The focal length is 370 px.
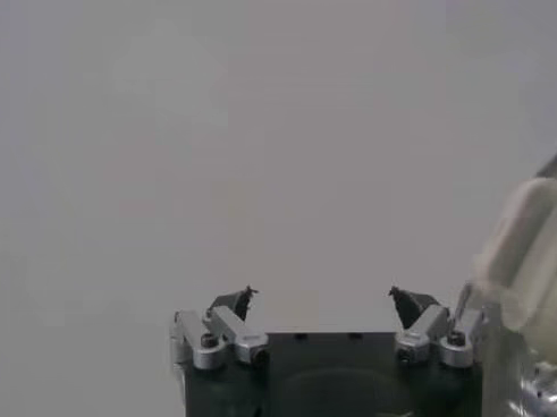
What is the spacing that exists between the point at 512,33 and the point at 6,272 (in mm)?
889

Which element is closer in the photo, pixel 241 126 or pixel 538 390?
pixel 538 390

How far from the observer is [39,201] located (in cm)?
58.9

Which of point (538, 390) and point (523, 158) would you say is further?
point (523, 158)

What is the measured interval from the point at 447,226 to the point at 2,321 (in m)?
0.694

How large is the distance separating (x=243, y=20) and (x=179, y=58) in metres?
0.119

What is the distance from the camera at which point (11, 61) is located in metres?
0.593

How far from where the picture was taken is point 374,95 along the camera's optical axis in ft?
1.949

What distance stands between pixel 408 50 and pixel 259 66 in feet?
0.809

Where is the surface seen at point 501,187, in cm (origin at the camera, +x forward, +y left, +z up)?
(57.3, -35.8, 3.4)

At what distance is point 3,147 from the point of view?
1.935 feet

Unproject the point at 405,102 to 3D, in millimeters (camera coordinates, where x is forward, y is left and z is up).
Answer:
(592, -206, 171)

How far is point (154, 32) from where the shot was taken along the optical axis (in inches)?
23.75

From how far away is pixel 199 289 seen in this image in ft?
1.914

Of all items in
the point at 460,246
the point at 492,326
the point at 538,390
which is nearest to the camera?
the point at 538,390

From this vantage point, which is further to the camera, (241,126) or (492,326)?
(241,126)

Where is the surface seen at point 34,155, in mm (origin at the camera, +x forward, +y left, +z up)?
(591, 371, 80)

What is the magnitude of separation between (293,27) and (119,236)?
430 mm

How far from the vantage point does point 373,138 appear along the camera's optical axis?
58.9 centimetres

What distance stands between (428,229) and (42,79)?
2.107 feet

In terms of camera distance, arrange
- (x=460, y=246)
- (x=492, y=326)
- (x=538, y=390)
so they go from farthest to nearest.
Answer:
(x=460, y=246)
(x=492, y=326)
(x=538, y=390)

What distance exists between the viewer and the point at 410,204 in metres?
0.579

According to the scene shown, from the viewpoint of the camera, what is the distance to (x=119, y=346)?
581 millimetres
